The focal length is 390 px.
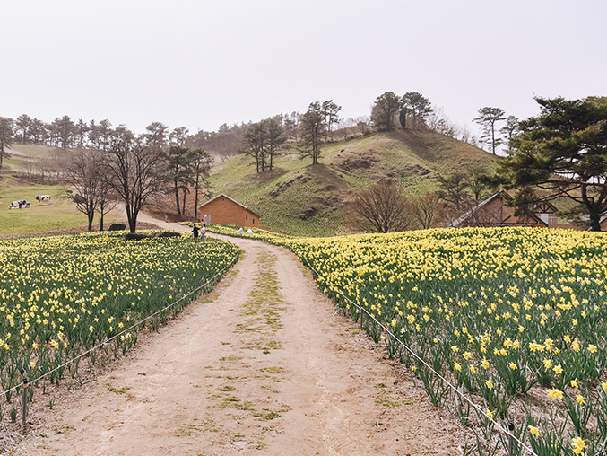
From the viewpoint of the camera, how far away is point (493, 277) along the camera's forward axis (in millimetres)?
10240

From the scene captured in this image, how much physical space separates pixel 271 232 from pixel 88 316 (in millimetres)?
56246

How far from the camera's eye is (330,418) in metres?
4.70

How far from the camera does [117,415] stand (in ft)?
14.9

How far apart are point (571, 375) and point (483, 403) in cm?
95

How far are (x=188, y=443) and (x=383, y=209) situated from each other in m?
44.8

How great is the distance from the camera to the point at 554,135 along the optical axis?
28.5 meters

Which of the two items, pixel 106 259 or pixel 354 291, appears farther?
pixel 106 259

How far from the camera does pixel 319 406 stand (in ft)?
16.6

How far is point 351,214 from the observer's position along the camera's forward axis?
58119 millimetres

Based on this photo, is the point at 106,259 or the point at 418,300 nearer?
the point at 418,300

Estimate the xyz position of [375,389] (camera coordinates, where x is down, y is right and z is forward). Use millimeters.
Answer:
(2313, 997, 5622)

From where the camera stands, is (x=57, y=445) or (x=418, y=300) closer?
(x=57, y=445)

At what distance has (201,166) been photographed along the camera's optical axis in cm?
7748

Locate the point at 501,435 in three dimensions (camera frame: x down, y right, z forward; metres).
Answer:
(1.97, 1.84, 3.84)

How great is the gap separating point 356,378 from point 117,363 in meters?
4.09

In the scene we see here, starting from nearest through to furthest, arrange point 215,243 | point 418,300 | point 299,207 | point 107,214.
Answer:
point 418,300 < point 215,243 < point 107,214 < point 299,207

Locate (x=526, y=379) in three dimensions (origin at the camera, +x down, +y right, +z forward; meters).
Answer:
(1.85, 2.68, 5.02)

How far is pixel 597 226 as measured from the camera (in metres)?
30.8

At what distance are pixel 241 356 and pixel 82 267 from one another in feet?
35.9

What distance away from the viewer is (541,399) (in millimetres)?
4753

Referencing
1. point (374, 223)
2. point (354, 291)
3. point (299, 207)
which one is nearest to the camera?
point (354, 291)

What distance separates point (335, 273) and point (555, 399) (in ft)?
28.9
